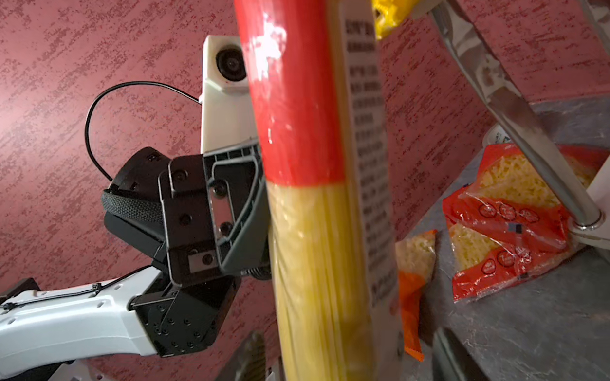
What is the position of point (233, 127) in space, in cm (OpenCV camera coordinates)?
(-4.5, -3.9, 22.1)

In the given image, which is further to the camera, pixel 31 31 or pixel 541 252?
pixel 31 31

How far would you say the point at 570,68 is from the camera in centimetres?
55.5

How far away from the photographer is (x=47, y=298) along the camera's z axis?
37.0cm

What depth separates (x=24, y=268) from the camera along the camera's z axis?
66.7 cm

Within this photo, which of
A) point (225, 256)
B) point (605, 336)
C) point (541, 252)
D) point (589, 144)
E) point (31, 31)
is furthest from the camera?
point (31, 31)

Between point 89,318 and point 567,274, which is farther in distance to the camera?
point 567,274

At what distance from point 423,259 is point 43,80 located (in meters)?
0.728

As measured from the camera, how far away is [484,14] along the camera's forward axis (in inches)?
24.71

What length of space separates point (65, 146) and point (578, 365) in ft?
2.647

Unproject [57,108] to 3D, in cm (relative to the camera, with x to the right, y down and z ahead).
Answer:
(-43.5, -14.0, 63.3)

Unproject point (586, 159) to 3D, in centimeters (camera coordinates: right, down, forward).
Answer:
(36.8, -3.7, 38.7)

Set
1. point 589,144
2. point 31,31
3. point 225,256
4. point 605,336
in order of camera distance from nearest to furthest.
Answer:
point 225,256
point 605,336
point 589,144
point 31,31

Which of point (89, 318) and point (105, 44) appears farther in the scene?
point (105, 44)

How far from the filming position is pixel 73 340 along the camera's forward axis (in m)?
0.334

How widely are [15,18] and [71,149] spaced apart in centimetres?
22.2

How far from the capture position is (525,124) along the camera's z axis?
287 mm

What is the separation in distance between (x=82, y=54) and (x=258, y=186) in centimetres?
64.5

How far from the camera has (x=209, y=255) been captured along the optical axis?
0.207 m

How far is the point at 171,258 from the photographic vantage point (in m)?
0.200

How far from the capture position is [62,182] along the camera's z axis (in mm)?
652

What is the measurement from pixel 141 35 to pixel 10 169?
313 mm

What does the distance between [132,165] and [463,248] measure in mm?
442
